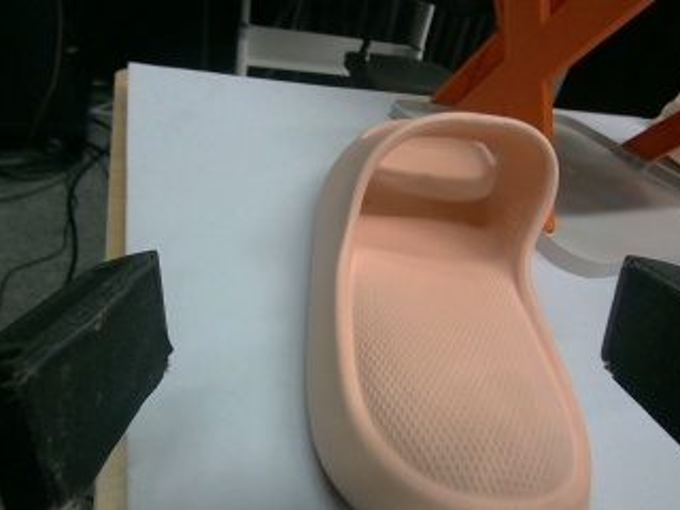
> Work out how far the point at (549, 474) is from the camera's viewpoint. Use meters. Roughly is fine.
about 0.16 m
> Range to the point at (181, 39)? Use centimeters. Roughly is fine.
about 159 cm
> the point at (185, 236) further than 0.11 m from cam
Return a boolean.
true
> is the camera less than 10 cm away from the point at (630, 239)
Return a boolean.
false
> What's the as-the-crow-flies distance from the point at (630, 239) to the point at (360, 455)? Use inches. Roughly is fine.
about 11 in
